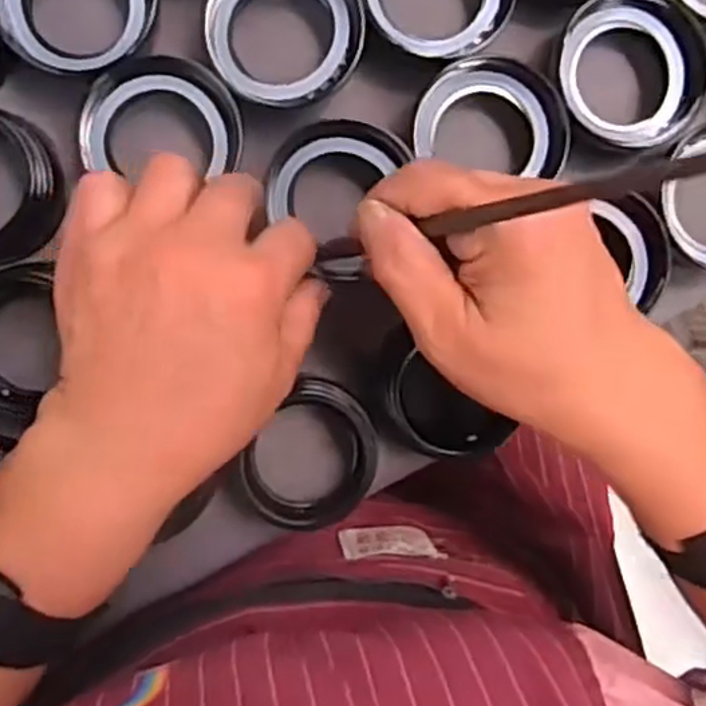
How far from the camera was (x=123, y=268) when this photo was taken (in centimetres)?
28.4

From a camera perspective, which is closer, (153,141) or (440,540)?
(153,141)

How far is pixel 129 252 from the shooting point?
0.286 metres

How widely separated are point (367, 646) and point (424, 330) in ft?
0.373

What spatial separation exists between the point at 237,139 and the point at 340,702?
22.5cm

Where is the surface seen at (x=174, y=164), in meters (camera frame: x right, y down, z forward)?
(-0.065, -0.069, 0.306)

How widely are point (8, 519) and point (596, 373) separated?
0.204 m

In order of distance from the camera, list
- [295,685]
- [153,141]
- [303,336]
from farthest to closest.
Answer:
[153,141], [303,336], [295,685]

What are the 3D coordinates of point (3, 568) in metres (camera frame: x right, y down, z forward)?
(-0.115, 0.071, 0.281)

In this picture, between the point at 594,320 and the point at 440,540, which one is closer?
the point at 594,320

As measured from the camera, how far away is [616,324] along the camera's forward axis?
0.964ft

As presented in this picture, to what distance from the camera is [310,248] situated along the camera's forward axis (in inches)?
12.49

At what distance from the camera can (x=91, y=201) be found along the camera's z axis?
0.292 m

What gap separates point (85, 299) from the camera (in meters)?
0.286

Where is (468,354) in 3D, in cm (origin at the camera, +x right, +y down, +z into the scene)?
(3.9, 0.0, 28.7)

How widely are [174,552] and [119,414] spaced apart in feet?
0.410

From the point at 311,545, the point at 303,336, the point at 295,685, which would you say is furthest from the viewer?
the point at 311,545

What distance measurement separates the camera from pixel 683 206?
41.3 centimetres

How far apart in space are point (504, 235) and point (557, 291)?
3.0 cm

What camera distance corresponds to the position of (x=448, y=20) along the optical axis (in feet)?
1.272

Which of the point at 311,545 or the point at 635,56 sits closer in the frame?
the point at 635,56

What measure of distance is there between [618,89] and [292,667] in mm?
287

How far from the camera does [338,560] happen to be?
0.419m
